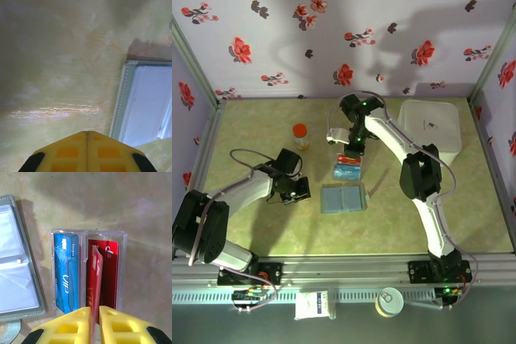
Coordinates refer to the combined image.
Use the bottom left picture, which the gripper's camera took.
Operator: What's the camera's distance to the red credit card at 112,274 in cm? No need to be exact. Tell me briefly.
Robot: Estimated at 12 centimeters.
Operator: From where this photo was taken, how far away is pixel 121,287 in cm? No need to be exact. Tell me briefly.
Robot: 18 centimeters from the camera.
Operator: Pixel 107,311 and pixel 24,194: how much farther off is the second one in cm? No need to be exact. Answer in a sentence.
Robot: I'd say 9 centimeters.
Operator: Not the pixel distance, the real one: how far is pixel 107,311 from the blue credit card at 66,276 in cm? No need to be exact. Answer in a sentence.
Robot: That's roughly 8 centimeters.
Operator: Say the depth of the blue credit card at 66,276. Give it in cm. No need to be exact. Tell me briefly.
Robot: 15 centimeters, roughly.
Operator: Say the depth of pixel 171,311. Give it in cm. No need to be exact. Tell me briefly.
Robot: Depth: 18 centimeters.
